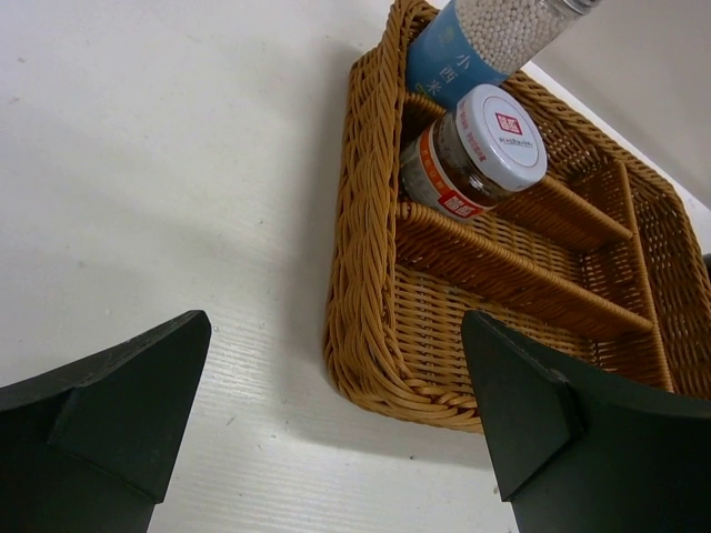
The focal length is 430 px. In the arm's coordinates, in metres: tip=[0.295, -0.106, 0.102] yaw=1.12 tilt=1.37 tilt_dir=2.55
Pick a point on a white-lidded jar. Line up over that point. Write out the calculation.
White-lidded jar: at (480, 154)
Where the gripper would land: (241, 370)
Gap right in the image ≈ 0.077 m
Gap up in the image ≈ 0.098 m
Image right, in the arm's axes = (cos(yaw), sin(yaw)) = (cos(1.12), sin(1.12)) = (0.436, 0.900)
Image up, in the arm's axes = (-sin(yaw), cos(yaw)) = (-0.900, 0.436)
Move = gap right · image right + gap up · image up = 0.077 · (0.436, 0.900) + 0.098 · (-0.900, 0.436) = (-0.055, 0.112) m
Target = tip + move = (0.295, -0.106) + (-0.055, 0.112) = (0.240, 0.006) m
Distance to move = √((-0.055)² + 0.112²) = 0.125 m
Already lined up (within 0.02 m)? 0.125 ≥ 0.02, so no
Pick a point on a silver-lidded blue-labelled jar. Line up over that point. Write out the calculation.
Silver-lidded blue-labelled jar: at (478, 41)
Where the gripper would land: (241, 370)
Gap right in the image ≈ 0.081 m
Gap up in the image ≈ 0.177 m
Image right, in the arm's axes = (cos(yaw), sin(yaw)) = (cos(1.12), sin(1.12)) = (0.436, 0.900)
Image up, in the arm's axes = (-sin(yaw), cos(yaw)) = (-0.900, 0.436)
Move = gap right · image right + gap up · image up = 0.081 · (0.436, 0.900) + 0.177 · (-0.900, 0.436) = (-0.124, 0.150) m
Target = tip + move = (0.295, -0.106) + (-0.124, 0.150) = (0.171, 0.044) m
Distance to move = √((-0.124)² + 0.150²) = 0.195 m
Already lined up (within 0.02 m)? 0.195 ≥ 0.02, so no
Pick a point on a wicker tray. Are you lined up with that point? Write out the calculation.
Wicker tray: at (504, 272)
Where the gripper would land: (241, 370)
Gap right in the image ≈ 0.148 m
Gap up in the image ≈ 0.070 m
Image right, in the arm's axes = (cos(yaw), sin(yaw)) = (cos(1.12), sin(1.12)) = (0.436, 0.900)
Image up, in the arm's axes = (-sin(yaw), cos(yaw)) = (-0.900, 0.436)
Move = gap right · image right + gap up · image up = 0.148 · (0.436, 0.900) + 0.070 · (-0.900, 0.436) = (0.002, 0.164) m
Target = tip + move = (0.295, -0.106) + (0.002, 0.164) = (0.297, 0.058) m
Distance to move = √(0.002² + 0.164²) = 0.164 m
Lined up (within 0.02 m)? 0.164 ≥ 0.02, so no
